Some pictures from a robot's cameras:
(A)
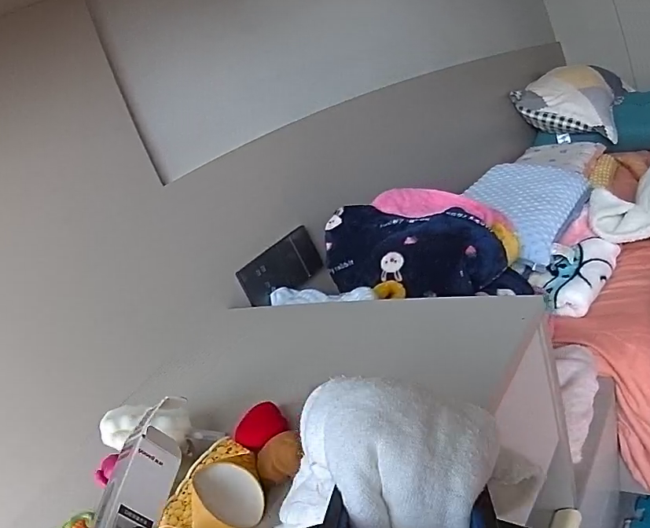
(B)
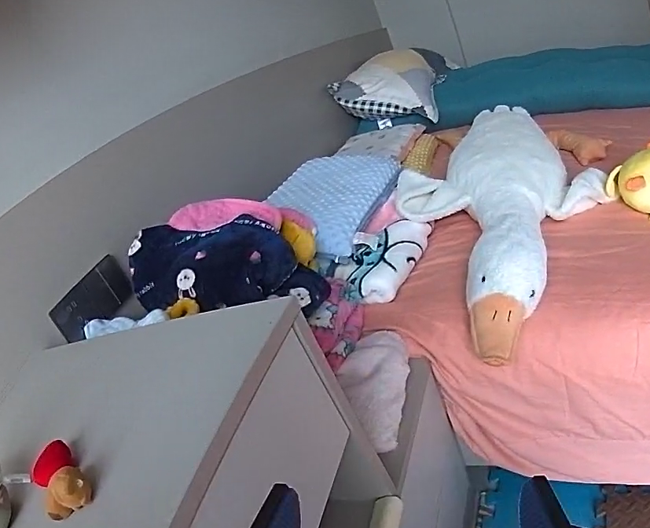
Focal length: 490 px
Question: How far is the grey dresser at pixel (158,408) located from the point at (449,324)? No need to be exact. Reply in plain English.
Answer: Taking depth into account, the grey dresser at pixel (158,408) and the point at (449,324) are 0.53 m apart.

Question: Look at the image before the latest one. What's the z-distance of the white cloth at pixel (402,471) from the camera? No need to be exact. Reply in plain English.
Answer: Along the camera's viewing axis, the white cloth at pixel (402,471) is 0.10 m out.

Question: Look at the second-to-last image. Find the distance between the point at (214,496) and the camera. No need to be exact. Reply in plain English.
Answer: The distance between the lens and the point at (214,496) is 0.30 m.

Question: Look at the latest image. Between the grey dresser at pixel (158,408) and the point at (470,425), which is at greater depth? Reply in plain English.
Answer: Of the grey dresser at pixel (158,408) and the point at (470,425), the one sitting further away is the point at (470,425).

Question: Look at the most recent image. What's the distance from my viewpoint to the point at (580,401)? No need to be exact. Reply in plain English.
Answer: The depth of the point at (580,401) is 0.71 m.

